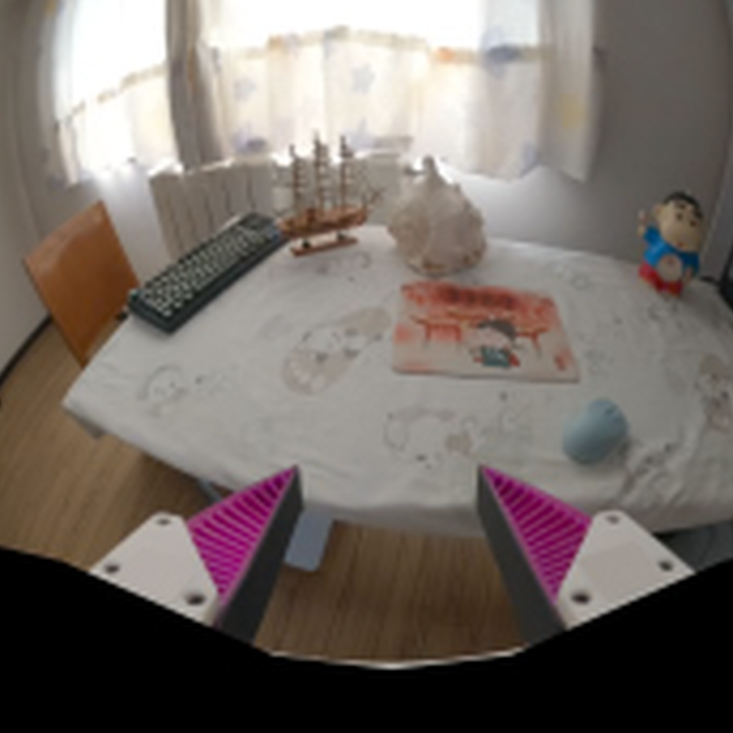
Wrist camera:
Give me the difference in range between the model ship at <321, 198> and the table at <300, 402>, the first being farther. Answer: About 177 mm.
Give me the depth of the black keyboard at <206, 270>. Answer: About 593 mm.
Where along the depth axis is point <615, 368>, counting from the camera? Answer: About 459 mm.
Need to know the nearer one: point <121, 215> or the orange chair at <87, 283>. Answer: The orange chair at <87, 283>.
Which is closest to the camera between point <168, 475> and point <453, 296>? Answer: Point <453, 296>.
How far off is point <202, 470> from whoever took this picture? Answer: About 384 mm.
